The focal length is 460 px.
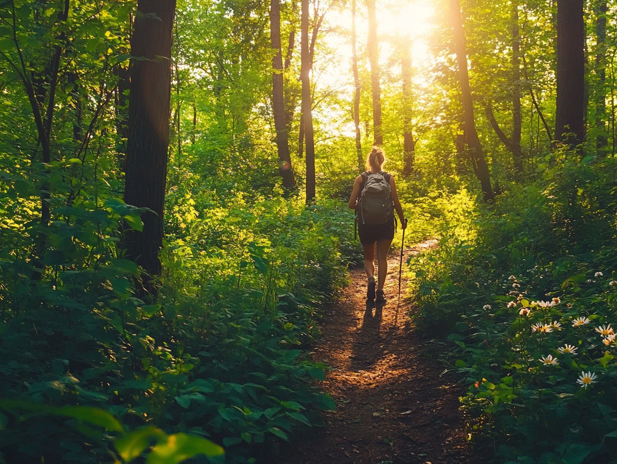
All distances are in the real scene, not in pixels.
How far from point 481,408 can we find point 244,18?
1820 centimetres

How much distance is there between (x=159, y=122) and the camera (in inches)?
184

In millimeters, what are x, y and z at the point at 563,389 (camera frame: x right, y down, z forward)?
(1631, 1010, 2914)

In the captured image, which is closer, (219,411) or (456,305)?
(219,411)

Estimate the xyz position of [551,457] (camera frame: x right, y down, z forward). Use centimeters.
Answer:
(134, 124, 251)

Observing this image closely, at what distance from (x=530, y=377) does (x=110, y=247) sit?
3533 millimetres

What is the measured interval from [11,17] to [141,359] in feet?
11.3

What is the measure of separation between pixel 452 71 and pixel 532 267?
8358 mm

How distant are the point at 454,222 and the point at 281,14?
11953 millimetres

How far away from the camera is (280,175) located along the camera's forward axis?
18688 millimetres

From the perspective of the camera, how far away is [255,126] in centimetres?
2483

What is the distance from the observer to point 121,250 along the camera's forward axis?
383 centimetres

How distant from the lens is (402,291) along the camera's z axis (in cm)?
811

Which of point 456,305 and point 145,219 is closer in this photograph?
point 145,219

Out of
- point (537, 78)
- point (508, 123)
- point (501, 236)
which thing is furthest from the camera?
point (508, 123)

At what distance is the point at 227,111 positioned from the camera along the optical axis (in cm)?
3072

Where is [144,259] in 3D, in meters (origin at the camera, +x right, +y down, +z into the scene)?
(-1.62, 0.27, 4.52)

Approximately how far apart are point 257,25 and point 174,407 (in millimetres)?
17974

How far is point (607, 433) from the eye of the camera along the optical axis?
246 centimetres

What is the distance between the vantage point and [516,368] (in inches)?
133

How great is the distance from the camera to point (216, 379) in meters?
3.32

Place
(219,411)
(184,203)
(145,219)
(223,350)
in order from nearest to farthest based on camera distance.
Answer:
(219,411) < (223,350) < (145,219) < (184,203)

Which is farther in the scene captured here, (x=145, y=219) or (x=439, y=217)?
(x=439, y=217)
